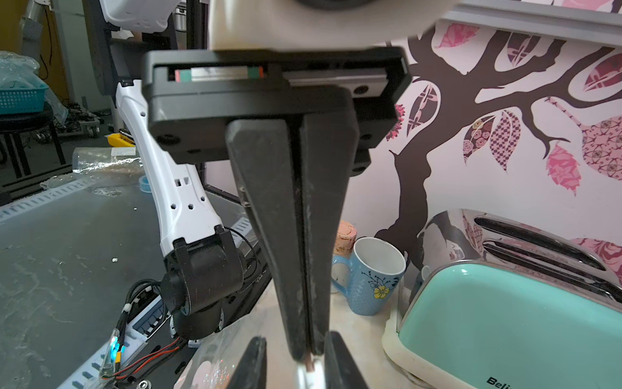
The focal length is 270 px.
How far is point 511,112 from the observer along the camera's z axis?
0.439 meters

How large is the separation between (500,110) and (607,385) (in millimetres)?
340

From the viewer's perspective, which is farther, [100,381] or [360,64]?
[100,381]

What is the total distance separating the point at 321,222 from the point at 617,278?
0.455 meters

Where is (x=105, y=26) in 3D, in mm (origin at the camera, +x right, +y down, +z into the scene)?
(-230, -176, 291)

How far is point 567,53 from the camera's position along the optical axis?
394 mm

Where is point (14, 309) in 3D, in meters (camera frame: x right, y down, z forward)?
(-0.392, 0.142, 0.335)

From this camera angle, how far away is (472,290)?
32.3cm

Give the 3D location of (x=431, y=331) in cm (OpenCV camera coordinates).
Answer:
(15.4, 16.6, 36.2)

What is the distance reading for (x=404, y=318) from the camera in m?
0.390

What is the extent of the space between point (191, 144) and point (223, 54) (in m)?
0.033

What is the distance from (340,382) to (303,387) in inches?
1.16

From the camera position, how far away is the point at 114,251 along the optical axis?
1.474 feet

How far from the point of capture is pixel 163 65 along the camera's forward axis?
9.3cm

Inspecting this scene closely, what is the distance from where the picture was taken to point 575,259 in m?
0.365

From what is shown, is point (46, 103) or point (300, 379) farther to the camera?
point (46, 103)

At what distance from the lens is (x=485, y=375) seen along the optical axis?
35.0 cm

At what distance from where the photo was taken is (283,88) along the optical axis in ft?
0.315

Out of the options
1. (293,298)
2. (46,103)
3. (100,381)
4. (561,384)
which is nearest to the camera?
(293,298)

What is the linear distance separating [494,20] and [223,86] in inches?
17.27

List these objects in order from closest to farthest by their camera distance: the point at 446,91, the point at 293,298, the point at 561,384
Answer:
the point at 293,298 < the point at 561,384 < the point at 446,91

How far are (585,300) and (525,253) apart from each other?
6.7 centimetres

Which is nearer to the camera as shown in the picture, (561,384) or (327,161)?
(327,161)
